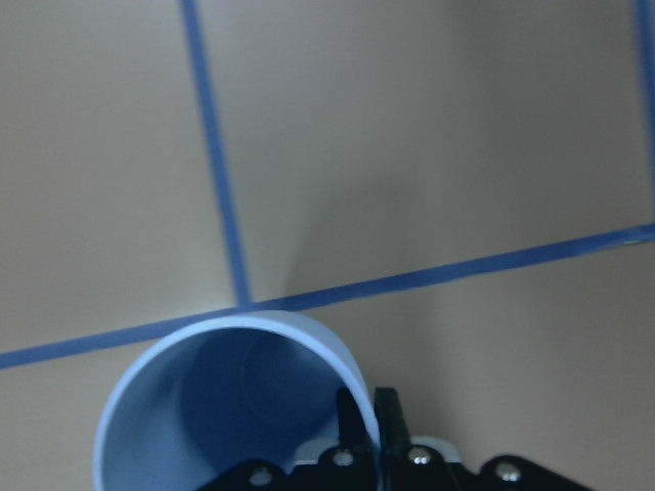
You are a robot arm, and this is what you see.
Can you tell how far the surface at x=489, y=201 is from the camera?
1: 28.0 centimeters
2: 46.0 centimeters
1
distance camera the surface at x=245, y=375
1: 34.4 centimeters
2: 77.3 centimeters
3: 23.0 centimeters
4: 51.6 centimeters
3
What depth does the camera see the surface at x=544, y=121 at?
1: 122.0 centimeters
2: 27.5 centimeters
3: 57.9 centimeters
2
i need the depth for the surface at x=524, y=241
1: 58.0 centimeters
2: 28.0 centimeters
2
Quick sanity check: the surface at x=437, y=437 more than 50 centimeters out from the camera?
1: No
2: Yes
1
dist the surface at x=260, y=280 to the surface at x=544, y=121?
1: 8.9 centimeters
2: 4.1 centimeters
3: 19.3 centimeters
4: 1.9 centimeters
3
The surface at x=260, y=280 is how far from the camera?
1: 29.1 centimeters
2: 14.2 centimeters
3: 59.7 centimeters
1
